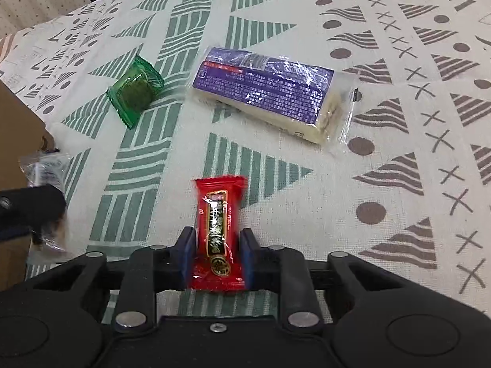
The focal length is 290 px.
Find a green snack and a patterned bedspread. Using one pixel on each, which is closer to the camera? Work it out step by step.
Green snack: pixel (131, 95), depth: about 24.4 cm
Patterned bedspread: pixel (423, 195), depth: about 14.1 cm
Comparison: 14.1 < 24.4
Answer: patterned bedspread
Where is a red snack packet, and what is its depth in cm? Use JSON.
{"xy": [217, 271], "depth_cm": 12.7}
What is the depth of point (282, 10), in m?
0.281
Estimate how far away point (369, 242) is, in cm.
13.8
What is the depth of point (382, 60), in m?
0.203
